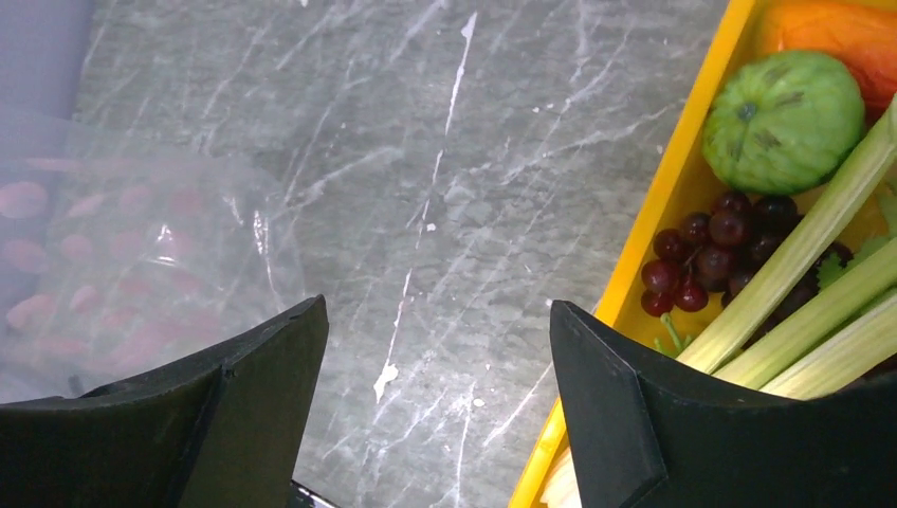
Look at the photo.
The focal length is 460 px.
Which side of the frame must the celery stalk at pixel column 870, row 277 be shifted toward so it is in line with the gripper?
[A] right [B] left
[B]
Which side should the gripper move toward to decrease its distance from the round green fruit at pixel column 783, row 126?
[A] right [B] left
[A]
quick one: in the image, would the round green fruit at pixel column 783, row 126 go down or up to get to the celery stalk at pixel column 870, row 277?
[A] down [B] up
[A]
